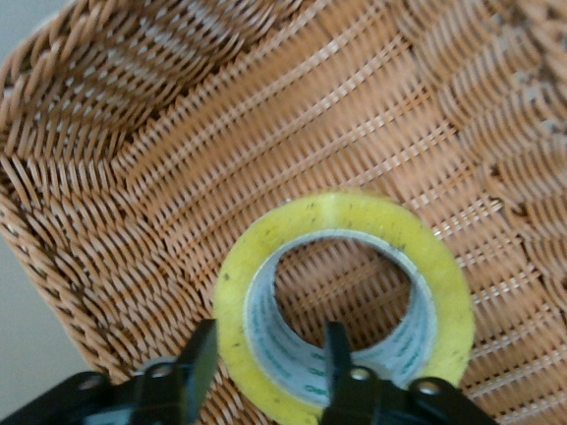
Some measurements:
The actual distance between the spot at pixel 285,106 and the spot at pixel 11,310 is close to 0.233 m.
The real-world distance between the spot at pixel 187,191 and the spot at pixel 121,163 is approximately 0.042 m.
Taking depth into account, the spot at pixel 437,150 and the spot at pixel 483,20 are 0.065 m apart.
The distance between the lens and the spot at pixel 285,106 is 0.203 m.
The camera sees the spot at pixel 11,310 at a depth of 0.265 m.
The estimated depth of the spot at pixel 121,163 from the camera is 0.222 m.
